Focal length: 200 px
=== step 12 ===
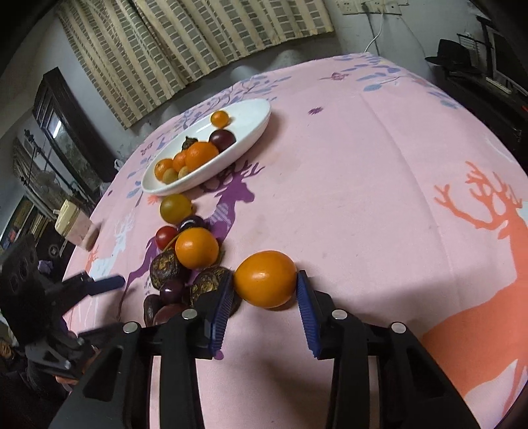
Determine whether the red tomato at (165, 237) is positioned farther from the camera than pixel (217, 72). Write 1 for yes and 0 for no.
0

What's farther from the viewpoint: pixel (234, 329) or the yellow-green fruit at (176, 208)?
The yellow-green fruit at (176, 208).

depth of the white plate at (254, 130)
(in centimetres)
Approximately 23.1cm.

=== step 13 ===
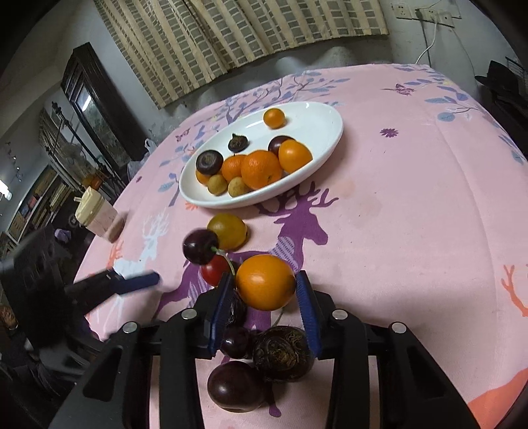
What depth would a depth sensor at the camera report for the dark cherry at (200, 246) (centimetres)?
Approximately 14.5cm.

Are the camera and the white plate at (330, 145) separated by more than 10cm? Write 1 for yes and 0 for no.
1

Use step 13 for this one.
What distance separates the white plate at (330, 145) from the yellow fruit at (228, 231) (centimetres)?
Approximately 13.6cm.

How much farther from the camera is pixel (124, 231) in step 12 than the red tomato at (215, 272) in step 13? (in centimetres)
12.7cm.

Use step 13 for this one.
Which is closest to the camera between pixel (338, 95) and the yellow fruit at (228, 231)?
The yellow fruit at (228, 231).

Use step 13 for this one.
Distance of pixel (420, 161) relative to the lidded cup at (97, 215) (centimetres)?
Approximately 54.7cm.

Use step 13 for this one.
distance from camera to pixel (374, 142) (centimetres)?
Approximately 21.6cm.

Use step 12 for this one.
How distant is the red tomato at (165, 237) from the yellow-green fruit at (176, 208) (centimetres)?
Approximately 3.8cm.

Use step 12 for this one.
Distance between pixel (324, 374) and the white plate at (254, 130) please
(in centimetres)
Approximately 25.0cm.

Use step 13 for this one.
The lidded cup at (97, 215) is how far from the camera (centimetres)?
Approximately 32.0cm.

